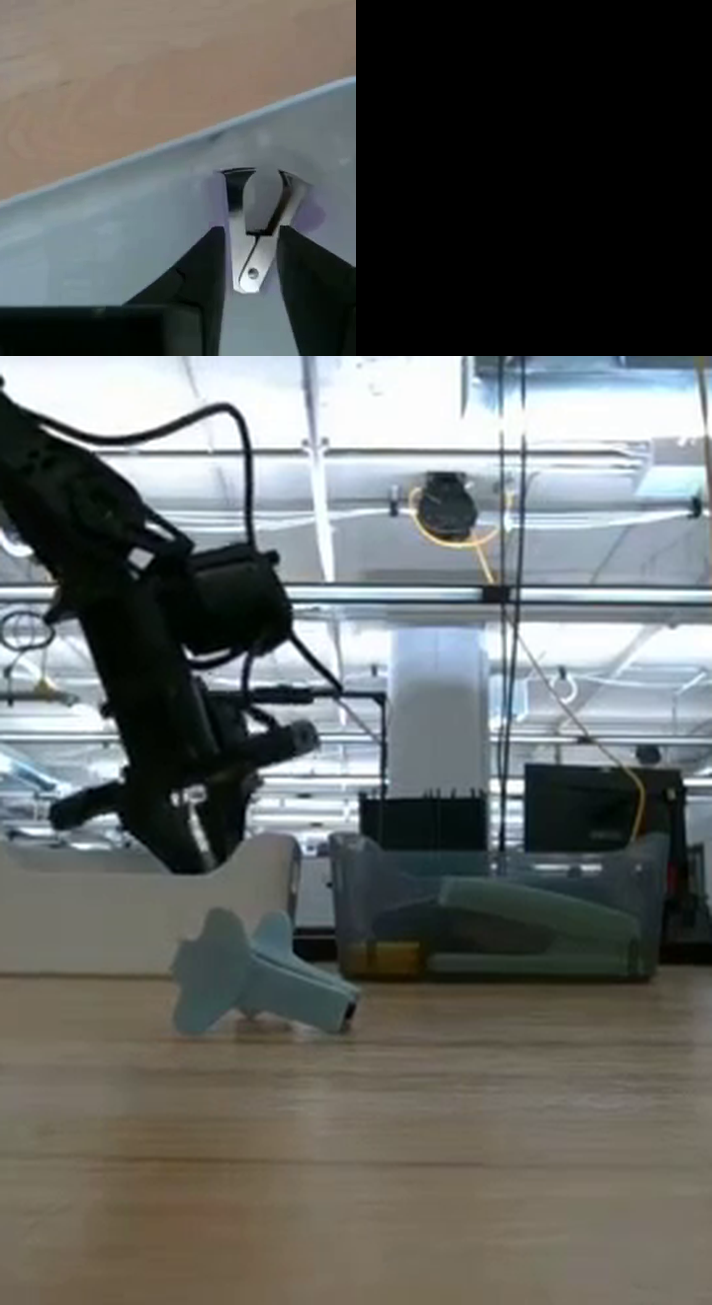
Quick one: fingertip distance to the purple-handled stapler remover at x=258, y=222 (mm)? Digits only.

39

